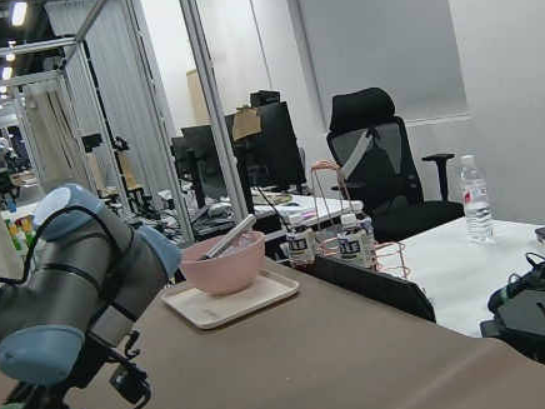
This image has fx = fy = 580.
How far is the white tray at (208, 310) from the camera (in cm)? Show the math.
Physical span ≈ 25.8 cm
Opposite edges: (177, 311), (297, 287)
Span in the image = √((297 − 177)² + (311 − 287)²) = 122 px
Depth = focal length × physical span ÷ span in the image = 580 × 25.8 ÷ 122 = 122.7 cm
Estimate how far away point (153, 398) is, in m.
0.839
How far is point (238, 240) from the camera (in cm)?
131.3
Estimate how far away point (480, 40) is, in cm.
307.8
